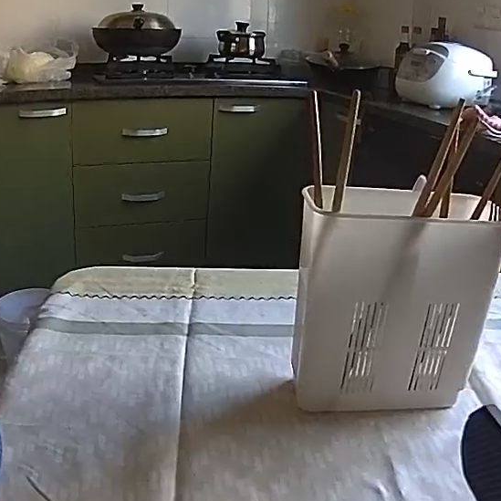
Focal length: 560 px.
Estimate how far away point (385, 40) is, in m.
2.24
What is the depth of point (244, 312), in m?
0.55
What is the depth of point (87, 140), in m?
1.75
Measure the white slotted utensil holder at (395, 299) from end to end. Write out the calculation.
Real span: about 16.5 cm
Opposite edges: (393, 409), (409, 191)
Span in the image = sqrt((409 - 393)^2 + (409 - 191)^2) = 219 px
